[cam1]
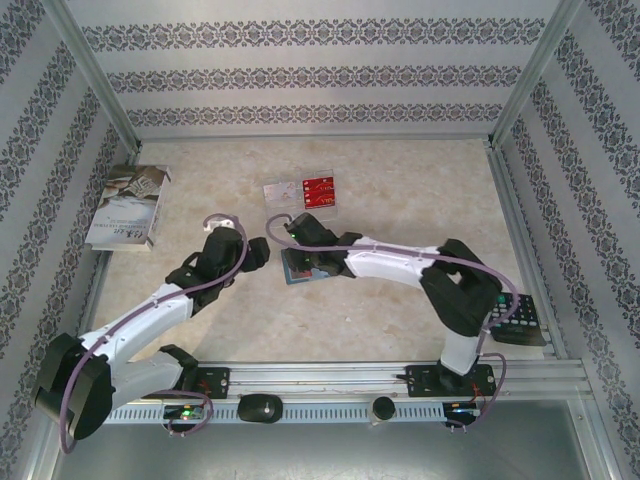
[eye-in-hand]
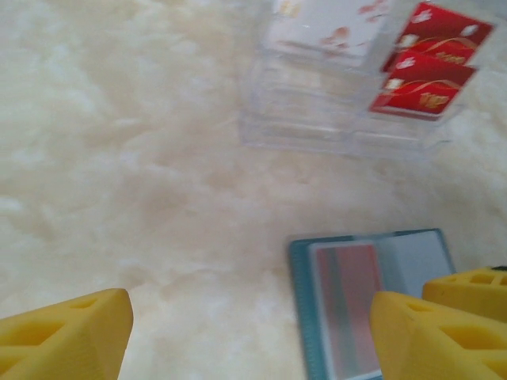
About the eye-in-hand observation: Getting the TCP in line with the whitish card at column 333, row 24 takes 0.058 metres right and 0.083 metres up.
